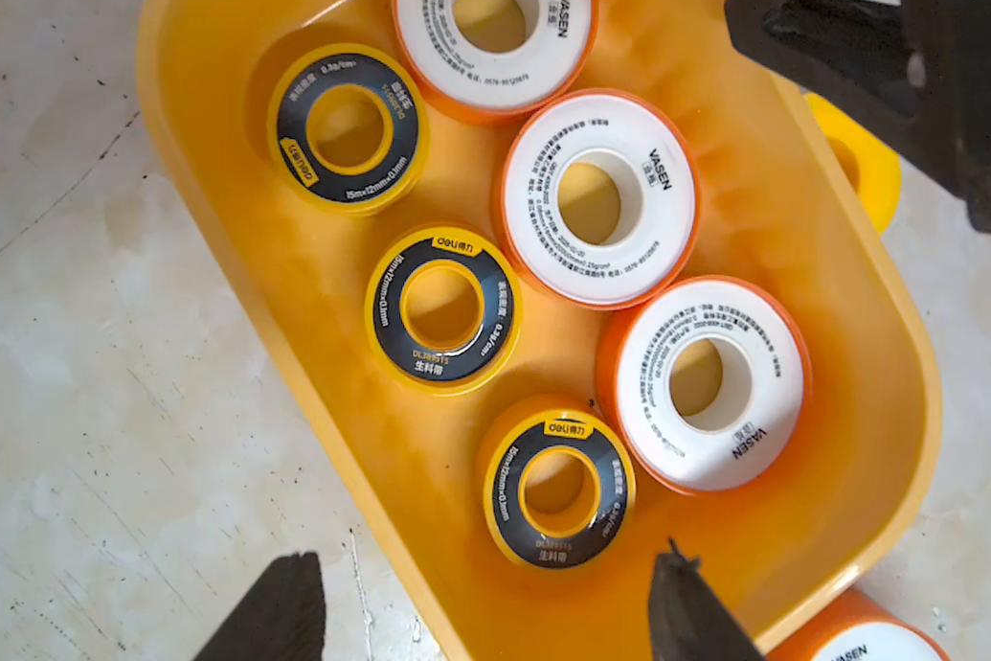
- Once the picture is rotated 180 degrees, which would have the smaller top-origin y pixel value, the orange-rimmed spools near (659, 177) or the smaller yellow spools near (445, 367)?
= the smaller yellow spools
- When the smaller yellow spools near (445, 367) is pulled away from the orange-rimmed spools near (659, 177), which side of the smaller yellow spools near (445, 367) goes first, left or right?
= left
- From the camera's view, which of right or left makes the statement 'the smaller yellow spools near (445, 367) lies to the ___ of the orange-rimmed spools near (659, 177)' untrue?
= right
